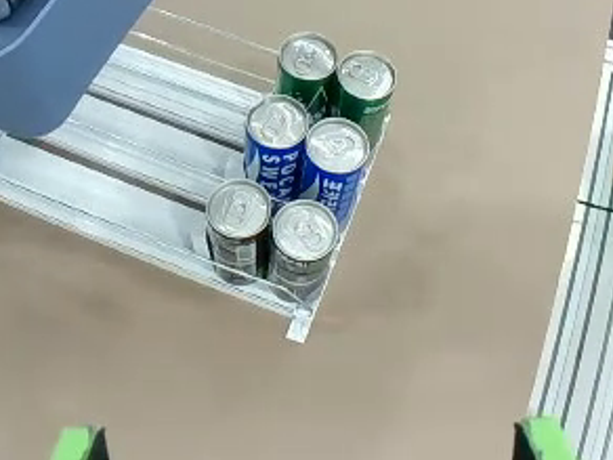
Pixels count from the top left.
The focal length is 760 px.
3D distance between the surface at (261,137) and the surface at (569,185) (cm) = 36.3
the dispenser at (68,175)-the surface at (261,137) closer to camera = surface at (261,137)
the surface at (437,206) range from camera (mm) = 749
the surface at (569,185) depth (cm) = 77.4
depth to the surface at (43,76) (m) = 0.436
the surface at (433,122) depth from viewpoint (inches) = 31.1
